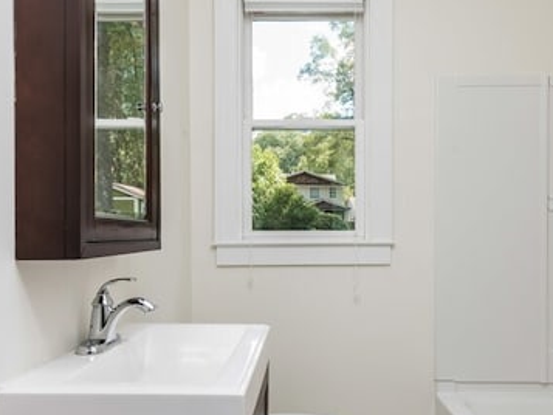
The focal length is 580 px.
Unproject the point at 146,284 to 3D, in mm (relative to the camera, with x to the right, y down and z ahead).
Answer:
(-423, 252, 1898)

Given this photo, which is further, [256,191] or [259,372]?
[256,191]

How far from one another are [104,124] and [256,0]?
60.6 inches

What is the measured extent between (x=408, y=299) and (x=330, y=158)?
716 mm

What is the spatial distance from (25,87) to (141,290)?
0.92 m

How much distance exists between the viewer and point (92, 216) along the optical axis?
1.12m

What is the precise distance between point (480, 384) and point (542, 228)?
2.44ft

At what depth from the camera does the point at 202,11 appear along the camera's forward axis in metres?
2.60

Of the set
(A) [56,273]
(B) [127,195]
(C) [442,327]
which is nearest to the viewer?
(A) [56,273]

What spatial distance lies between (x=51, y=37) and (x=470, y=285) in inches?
79.4

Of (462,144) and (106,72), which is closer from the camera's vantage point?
(106,72)

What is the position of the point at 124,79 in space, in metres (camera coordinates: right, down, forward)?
(-0.36, -0.31, 1.43)

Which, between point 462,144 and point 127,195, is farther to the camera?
point 462,144

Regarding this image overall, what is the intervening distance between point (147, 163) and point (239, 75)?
1056 millimetres

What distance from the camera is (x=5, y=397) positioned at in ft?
3.14

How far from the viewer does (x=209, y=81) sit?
259 cm

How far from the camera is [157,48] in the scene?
173 centimetres

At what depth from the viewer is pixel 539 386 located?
247cm

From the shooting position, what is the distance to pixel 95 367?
119 centimetres

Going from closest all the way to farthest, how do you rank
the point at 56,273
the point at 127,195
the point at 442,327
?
the point at 56,273
the point at 127,195
the point at 442,327

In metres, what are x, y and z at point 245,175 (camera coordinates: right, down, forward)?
(-0.13, -0.14, 2.58)

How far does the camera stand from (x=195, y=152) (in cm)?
258

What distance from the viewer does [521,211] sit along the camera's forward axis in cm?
251
